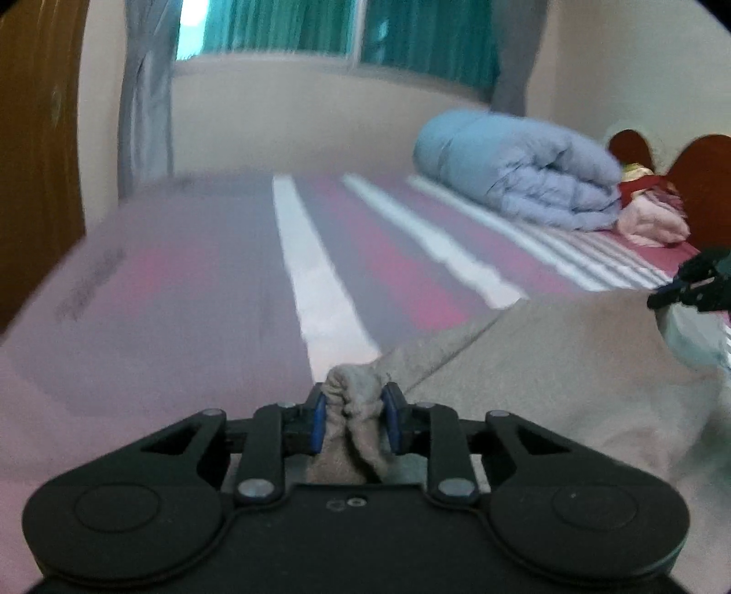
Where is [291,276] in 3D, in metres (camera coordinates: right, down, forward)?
(-0.068, -0.037, 0.347)

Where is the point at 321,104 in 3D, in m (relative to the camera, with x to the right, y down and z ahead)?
(-0.138, -0.771, 1.108)

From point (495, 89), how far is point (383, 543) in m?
1.77

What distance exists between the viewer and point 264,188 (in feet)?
2.31

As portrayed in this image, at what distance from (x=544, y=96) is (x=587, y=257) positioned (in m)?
1.42

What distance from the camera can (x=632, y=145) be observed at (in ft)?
3.33

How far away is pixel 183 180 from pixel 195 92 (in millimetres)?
470

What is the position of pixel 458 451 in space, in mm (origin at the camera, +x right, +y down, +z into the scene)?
(25, 34, 77)

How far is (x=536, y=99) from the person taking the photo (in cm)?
136.4

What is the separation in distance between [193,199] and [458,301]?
0.53 m

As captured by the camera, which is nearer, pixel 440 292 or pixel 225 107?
pixel 440 292

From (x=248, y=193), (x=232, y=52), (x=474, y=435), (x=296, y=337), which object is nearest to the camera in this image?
(x=474, y=435)

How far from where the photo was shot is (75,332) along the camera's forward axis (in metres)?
0.22

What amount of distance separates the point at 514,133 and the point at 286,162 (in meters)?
0.82

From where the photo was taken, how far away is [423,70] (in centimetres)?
119.3

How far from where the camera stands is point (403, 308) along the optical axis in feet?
1.03

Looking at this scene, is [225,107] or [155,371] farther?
[225,107]

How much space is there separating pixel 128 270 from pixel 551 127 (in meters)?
0.90

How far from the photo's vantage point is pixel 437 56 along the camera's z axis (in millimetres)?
1178

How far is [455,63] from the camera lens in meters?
1.21

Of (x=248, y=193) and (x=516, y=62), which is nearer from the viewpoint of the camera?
(x=248, y=193)

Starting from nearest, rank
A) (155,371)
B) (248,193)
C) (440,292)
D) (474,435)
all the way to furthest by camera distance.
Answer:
1. (474,435)
2. (155,371)
3. (440,292)
4. (248,193)

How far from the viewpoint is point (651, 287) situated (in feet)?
1.55
